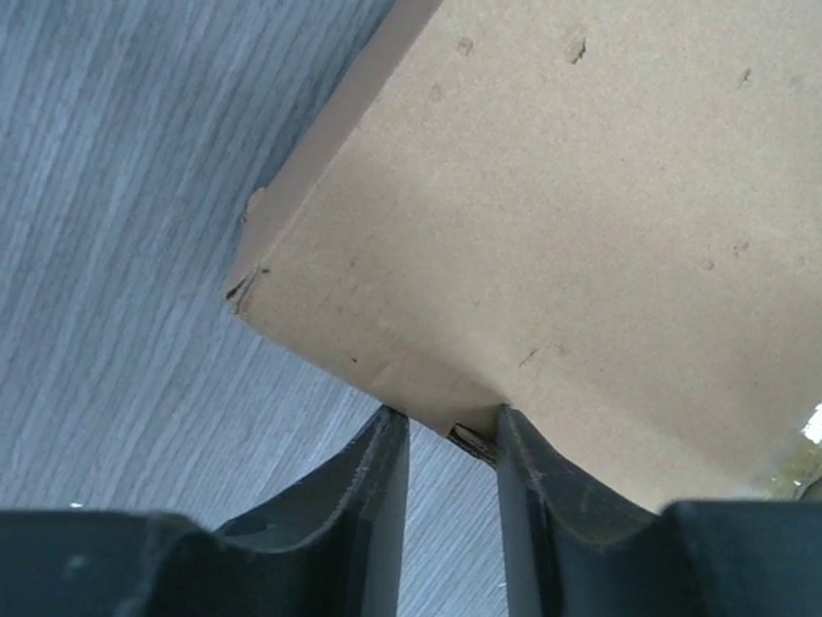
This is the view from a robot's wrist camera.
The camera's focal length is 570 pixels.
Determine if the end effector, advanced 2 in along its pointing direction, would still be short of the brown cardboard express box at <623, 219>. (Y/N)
N
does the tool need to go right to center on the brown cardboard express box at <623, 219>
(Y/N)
Y
